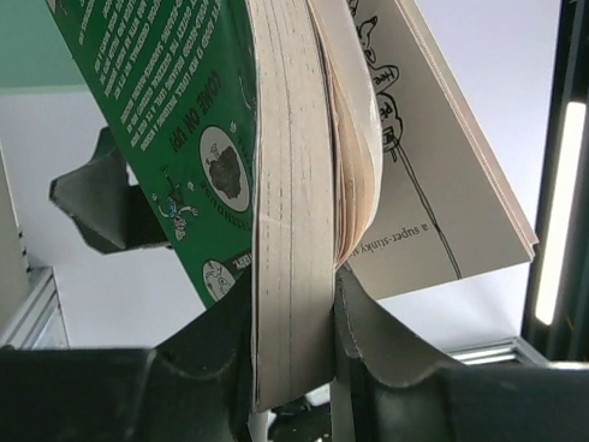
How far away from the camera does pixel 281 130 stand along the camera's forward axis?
104 mm

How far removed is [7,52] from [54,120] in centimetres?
22.7

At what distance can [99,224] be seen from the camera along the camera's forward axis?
0.296m

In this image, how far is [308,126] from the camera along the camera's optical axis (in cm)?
10.7

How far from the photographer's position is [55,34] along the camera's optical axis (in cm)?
51.5

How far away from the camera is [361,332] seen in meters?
0.085

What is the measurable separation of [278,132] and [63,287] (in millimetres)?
831

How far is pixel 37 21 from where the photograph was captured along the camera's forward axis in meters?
0.522

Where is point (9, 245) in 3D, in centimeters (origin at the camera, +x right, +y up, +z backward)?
(-39.1, -3.4, -64.1)

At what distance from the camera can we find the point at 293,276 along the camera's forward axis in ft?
0.333

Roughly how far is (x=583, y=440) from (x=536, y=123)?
894mm

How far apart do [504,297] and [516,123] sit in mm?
366

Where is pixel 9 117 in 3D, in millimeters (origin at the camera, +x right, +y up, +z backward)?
(-425, 155, -690)

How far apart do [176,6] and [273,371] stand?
10.9cm

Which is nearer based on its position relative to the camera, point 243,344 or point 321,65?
point 243,344

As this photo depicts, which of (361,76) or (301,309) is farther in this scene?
(361,76)

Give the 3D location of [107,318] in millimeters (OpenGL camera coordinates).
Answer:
(-341, -179, -861)

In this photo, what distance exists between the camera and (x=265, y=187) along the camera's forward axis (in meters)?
0.101

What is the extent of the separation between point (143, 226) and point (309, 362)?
25.2 centimetres

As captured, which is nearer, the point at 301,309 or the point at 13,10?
the point at 301,309

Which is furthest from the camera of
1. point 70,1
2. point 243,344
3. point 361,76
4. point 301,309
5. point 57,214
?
point 57,214

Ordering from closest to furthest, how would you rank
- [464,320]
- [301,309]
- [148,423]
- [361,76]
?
[148,423], [301,309], [361,76], [464,320]

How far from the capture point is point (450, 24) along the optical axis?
2.332 ft
